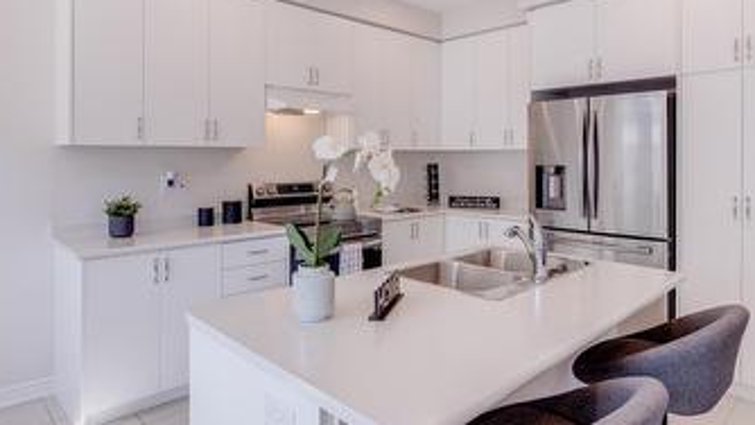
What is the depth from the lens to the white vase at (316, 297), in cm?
147.3
